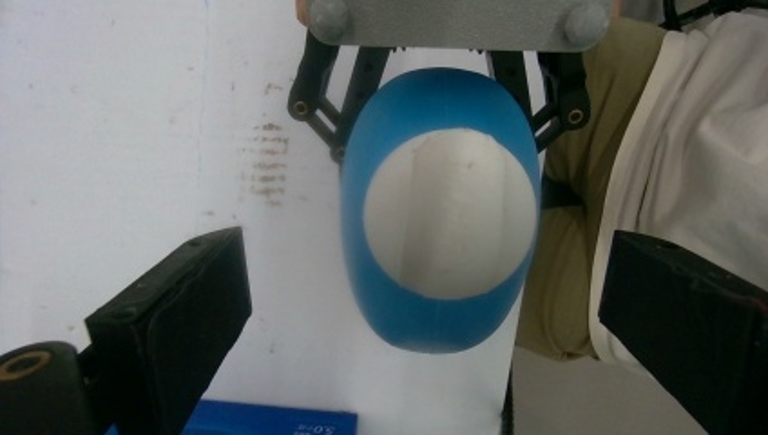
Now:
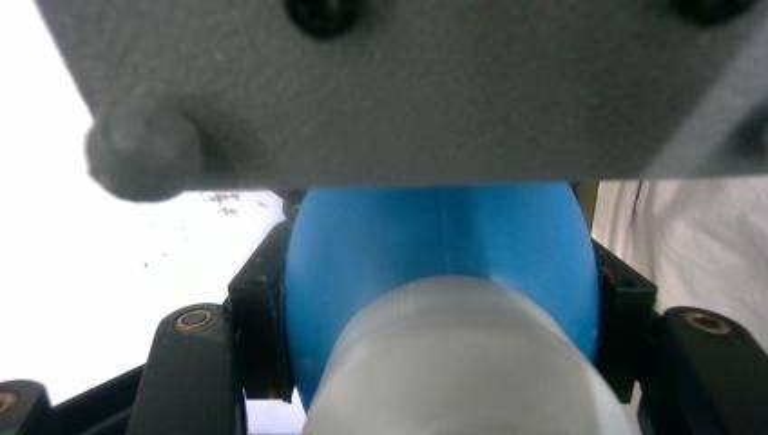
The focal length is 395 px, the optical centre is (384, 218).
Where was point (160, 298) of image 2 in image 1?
hidden
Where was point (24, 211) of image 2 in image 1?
[105, 195]
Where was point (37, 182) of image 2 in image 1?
[117, 171]
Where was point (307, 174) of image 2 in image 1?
moved
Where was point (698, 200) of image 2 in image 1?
[694, 210]
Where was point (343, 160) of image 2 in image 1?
moved
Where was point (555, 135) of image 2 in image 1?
moved
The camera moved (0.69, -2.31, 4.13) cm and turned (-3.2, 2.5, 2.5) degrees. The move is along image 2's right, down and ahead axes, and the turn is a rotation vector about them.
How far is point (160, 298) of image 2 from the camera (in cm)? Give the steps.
Same point in image 1: hidden, so can't triangulate
Depth by eye: about 30.9 cm
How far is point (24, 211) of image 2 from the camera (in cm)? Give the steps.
Same point in image 1: (105, 195)
Lens distortion: small
With the camera's turn undone = (105, 195) rotated by (3.2, -2.5, -2.5) degrees = (76, 185)
Shift in x = 76 - 24 = 52 px
Pixels from centre = 76 - 384 = -308 px
Depth = (focal length * move right - pixels from centre * move ahead) / shift = (395 * 0.69 - (-308) * 4.13) / 52 = (272.55 - (-1272.04)) / 52 = 1544.59 / 52 = 29.7 cm
